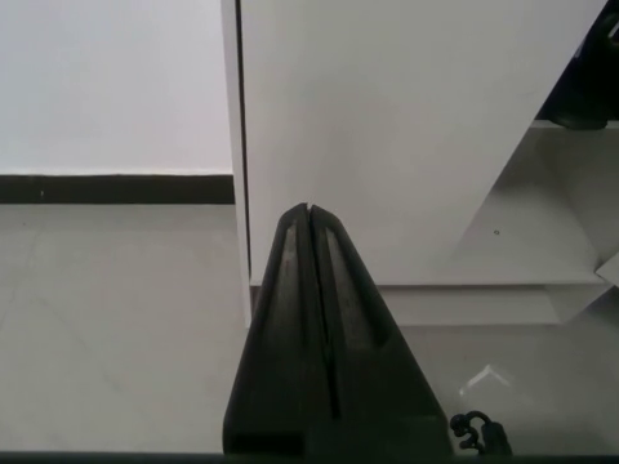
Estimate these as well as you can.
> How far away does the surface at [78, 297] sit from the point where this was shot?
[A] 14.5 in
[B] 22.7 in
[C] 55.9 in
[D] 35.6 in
B
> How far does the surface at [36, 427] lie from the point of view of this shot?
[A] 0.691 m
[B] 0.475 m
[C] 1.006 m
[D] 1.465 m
B
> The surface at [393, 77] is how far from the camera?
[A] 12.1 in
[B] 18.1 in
A
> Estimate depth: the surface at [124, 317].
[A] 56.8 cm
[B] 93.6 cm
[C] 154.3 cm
A
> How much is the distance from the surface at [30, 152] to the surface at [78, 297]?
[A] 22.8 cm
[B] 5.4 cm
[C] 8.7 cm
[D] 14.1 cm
A
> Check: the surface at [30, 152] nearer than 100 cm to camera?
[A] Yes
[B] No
A
